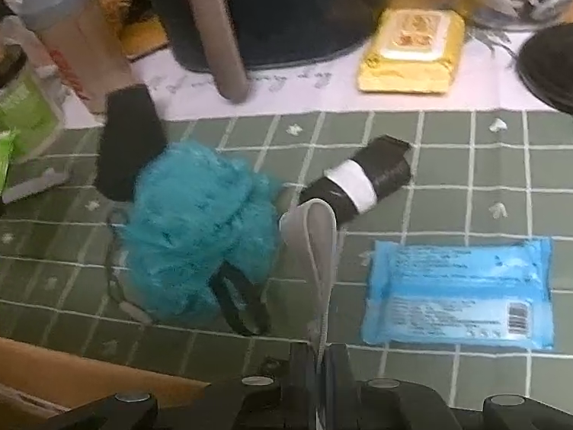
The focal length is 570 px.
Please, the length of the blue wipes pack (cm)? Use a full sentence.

The physical length of the blue wipes pack comes to roughly 12.6 centimetres.

